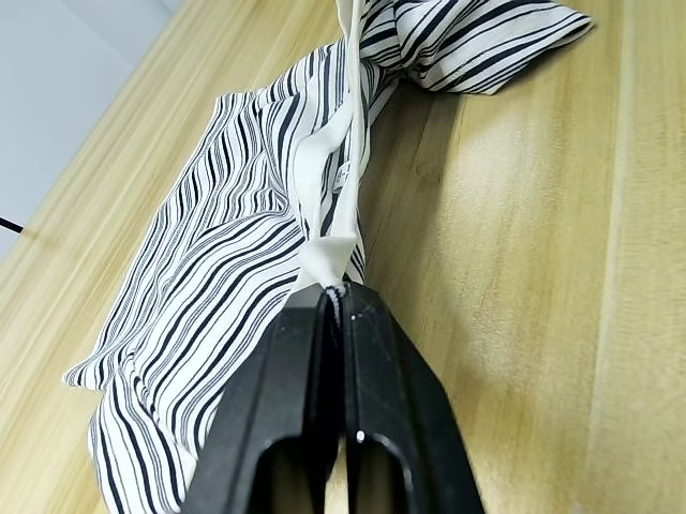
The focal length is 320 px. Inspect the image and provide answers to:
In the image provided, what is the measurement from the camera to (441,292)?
141mm

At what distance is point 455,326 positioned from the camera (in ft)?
0.43

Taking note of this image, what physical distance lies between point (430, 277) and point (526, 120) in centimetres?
9.0

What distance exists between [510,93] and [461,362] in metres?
0.14

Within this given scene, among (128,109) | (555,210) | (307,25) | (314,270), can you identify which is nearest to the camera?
(314,270)

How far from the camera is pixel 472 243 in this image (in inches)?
5.68

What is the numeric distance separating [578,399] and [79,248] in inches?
20.57

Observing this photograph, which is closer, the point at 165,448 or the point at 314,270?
the point at 314,270

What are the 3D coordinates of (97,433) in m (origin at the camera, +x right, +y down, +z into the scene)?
(-0.146, 0.094, 0.191)

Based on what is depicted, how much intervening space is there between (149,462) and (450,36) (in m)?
0.27

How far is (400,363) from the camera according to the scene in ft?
0.20

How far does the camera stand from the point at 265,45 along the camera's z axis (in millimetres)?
389

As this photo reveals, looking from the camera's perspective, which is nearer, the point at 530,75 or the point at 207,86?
the point at 530,75

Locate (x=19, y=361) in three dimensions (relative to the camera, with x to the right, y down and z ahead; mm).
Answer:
(-363, 97, 358)

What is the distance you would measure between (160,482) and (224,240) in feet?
0.44

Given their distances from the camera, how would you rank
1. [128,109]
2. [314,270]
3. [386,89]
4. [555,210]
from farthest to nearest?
1. [128,109]
2. [386,89]
3. [555,210]
4. [314,270]

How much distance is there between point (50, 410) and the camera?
273 millimetres

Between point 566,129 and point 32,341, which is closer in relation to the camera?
point 566,129

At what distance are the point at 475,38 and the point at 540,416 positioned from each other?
179 mm

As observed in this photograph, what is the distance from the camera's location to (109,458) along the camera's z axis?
0.589ft

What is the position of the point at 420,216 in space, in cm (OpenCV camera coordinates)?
(3.8, -2.9, 16.3)

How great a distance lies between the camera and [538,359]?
0.371 ft

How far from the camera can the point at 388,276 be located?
15.7 cm
